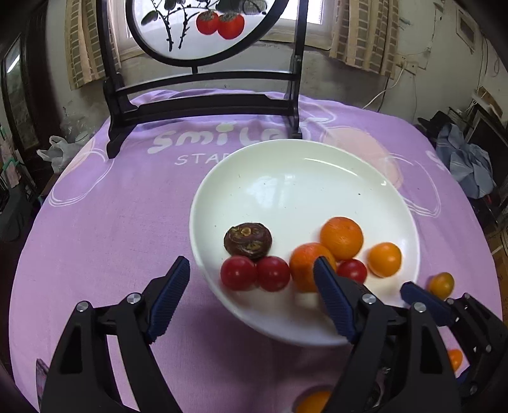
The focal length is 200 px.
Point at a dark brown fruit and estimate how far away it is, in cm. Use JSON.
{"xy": [249, 240], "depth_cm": 16.7}
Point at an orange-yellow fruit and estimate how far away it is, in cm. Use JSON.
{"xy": [341, 234], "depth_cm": 16.0}
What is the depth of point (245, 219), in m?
0.21
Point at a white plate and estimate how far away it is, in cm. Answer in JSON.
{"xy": [290, 185], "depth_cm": 24.3}
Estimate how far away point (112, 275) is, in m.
0.16
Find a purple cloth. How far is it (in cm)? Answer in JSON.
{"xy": [111, 227], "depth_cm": 19.8}
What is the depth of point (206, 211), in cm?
19.4
